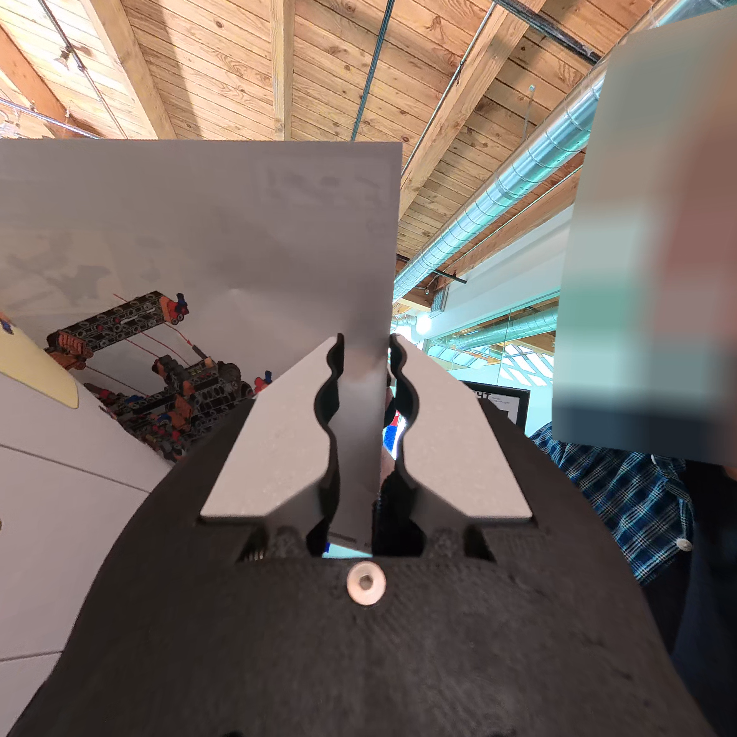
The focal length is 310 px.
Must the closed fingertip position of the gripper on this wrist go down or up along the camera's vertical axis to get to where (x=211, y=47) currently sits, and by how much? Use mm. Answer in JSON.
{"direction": "up", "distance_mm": 2441}

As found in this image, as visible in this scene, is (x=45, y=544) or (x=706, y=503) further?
(x=706, y=503)

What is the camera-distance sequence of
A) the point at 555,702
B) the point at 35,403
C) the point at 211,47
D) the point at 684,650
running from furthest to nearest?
the point at 211,47, the point at 684,650, the point at 35,403, the point at 555,702

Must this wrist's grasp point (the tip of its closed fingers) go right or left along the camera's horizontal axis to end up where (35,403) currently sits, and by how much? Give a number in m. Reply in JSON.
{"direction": "left", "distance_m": 0.105}

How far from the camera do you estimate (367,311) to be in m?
0.141

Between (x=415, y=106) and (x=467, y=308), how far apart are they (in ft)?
6.763

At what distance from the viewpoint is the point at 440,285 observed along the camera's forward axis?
4649 millimetres

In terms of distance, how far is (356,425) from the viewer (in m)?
0.152

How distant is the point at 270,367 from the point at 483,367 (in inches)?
195.51

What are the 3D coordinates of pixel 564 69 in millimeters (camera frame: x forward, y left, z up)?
(1974, -1249, 1910)

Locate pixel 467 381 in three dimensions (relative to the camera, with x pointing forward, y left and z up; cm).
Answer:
(92.7, -29.7, -4.0)

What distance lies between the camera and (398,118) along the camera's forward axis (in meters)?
2.550

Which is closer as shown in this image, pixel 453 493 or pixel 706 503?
pixel 453 493

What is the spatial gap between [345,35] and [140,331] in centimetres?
294.0

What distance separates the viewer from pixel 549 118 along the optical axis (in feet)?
5.134

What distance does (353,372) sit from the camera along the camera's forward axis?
0.489 ft

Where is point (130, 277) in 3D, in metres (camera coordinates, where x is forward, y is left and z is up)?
(0.144, 0.111, 0.043)

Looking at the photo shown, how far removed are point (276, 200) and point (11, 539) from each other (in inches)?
5.24

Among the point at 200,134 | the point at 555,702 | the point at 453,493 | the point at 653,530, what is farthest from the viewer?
the point at 200,134

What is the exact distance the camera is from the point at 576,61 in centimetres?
192.6

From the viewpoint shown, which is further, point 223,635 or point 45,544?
point 45,544

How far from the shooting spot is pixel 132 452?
0.406 feet

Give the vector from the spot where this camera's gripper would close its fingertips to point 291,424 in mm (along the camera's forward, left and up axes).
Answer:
(-67, 21, -31)

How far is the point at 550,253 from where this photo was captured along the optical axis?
8.747ft

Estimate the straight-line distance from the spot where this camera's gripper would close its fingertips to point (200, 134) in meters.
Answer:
4.332

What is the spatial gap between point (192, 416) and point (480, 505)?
14.8cm

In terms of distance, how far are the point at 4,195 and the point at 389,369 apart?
7.13 inches
